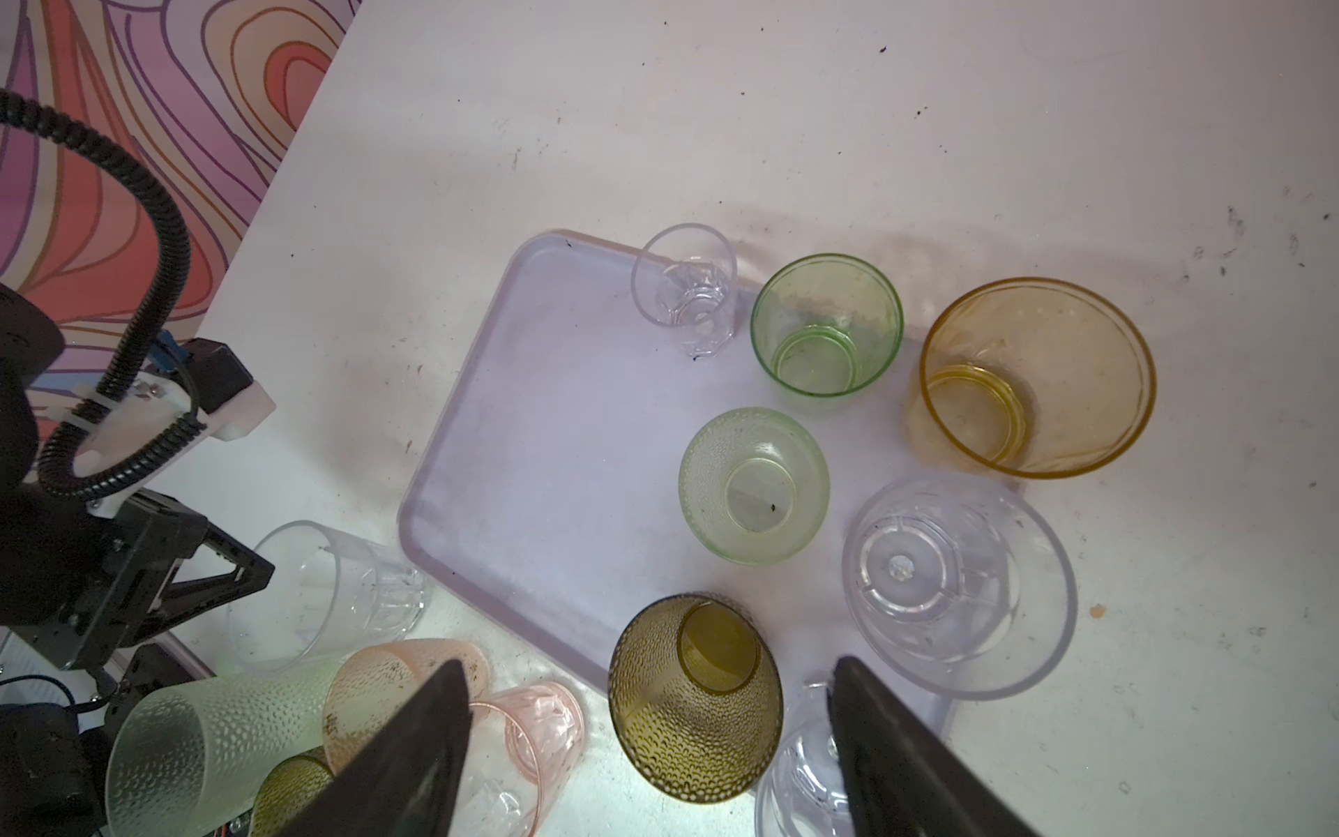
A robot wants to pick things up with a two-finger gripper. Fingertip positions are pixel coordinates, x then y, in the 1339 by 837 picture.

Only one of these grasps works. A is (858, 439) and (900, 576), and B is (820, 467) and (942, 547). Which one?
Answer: B

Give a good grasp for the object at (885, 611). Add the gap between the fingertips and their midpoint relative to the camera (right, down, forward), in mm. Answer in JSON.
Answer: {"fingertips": [[889, 447], [1047, 515]], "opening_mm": 69, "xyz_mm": [152, 28, 222]}

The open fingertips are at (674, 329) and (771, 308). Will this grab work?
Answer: No

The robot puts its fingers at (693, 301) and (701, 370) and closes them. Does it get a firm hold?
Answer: Yes

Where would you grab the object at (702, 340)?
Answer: [[697, 296], [705, 365]]

